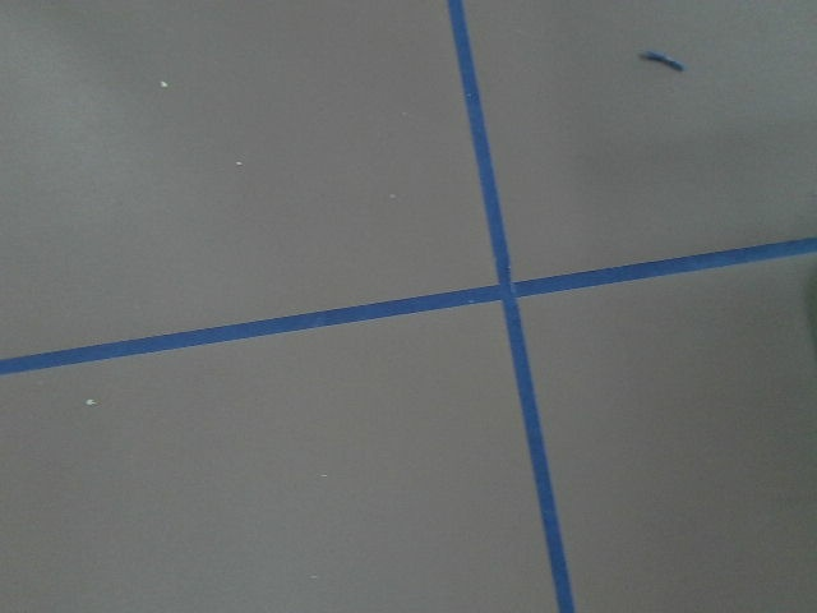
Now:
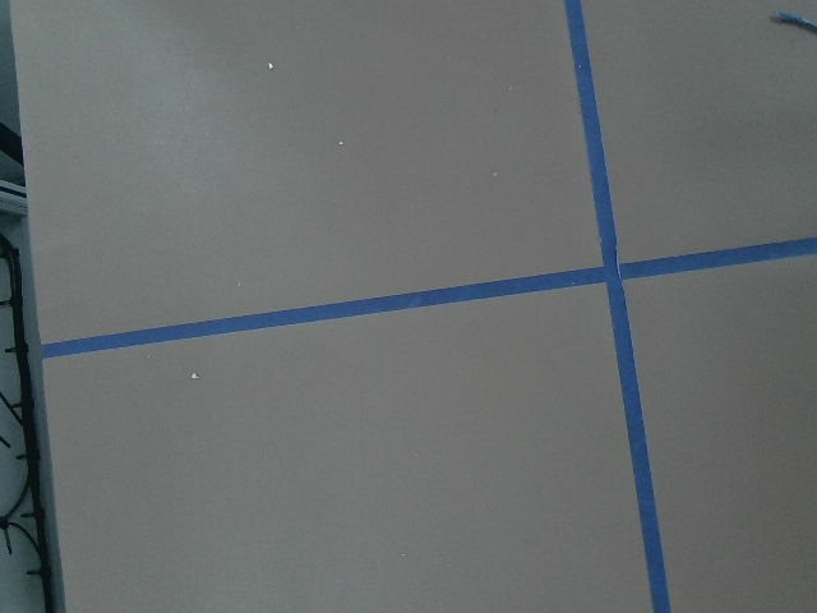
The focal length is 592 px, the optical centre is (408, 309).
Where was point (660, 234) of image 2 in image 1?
[549, 253]
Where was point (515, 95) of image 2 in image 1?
[411, 120]
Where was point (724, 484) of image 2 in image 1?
[615, 488]
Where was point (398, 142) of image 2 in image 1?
[298, 164]
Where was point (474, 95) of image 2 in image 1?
[372, 119]
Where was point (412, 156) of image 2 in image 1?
[313, 178]
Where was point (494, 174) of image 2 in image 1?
[393, 196]
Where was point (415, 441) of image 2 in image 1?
[320, 463]
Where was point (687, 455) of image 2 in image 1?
[580, 462]
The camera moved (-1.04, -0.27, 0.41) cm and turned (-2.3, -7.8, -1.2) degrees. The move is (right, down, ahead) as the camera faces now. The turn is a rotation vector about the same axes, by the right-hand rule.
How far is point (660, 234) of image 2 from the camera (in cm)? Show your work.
Same point in image 1: (549, 253)
Lens distortion: small
With the camera's turn undone = (549, 253) rotated by (2.3, 7.8, 1.2) degrees = (640, 230)
Parallax in x = 640 − 660 = -20 px
Pixels from centre = 640 − 408 = 232 px
Depth = (focal length × move right − pixels from centre × move ahead) / parallax = (592 × (-1.04) − 232 × 0.41) / (-20) = (-615.68 − 95.12) / (-20) = -710.8 / (-20) = 35.5 cm
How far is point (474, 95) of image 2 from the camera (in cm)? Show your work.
Same point in image 1: (372, 119)
Lens distortion: small
With the camera's turn undone = (372, 119) rotated by (2.3, 7.8, 1.2) degrees = (457, 92)
Parallax in x = 457 − 474 = -17 px
Pixels from centre = 457 − 408 = 49 px
Depth = (focal length × move right − pixels from centre × move ahead) / parallax = (592 × (-1.04) − 49 × 0.41) / (-17) = (-615.68 − 20.09) / (-17) = -635.77 / (-17) = 37.4 cm
